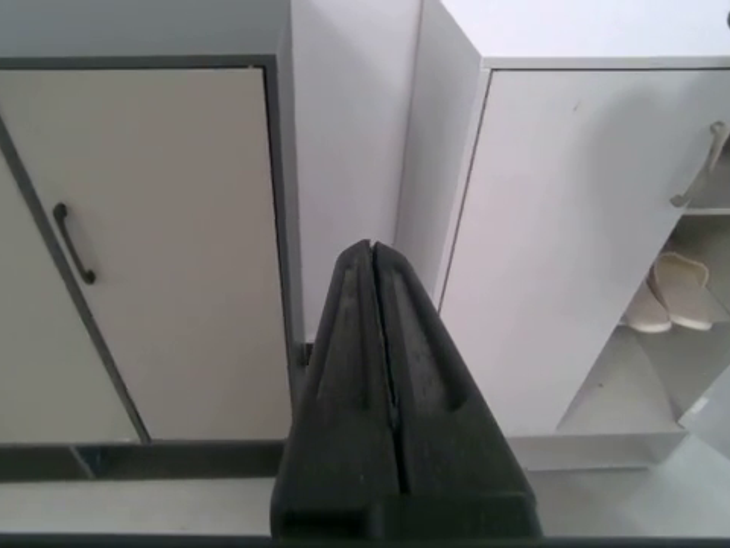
Distance, the surface at (199,396) to the surface at (26,352)? Round it. -> About 11 inches.
which is deeper the surface at (402,174) or the surface at (26,352) -> The surface at (402,174).
which is deeper the surface at (323,105) or the surface at (717,70) -> The surface at (323,105).
the depth at the surface at (98,503)? Round it. -> About 40 inches.
Estimate the camera's range to the surface at (199,396). Round it. -> About 33 inches.
What's the depth of the surface at (373,157) in this frame? Round it. -> About 36 inches.
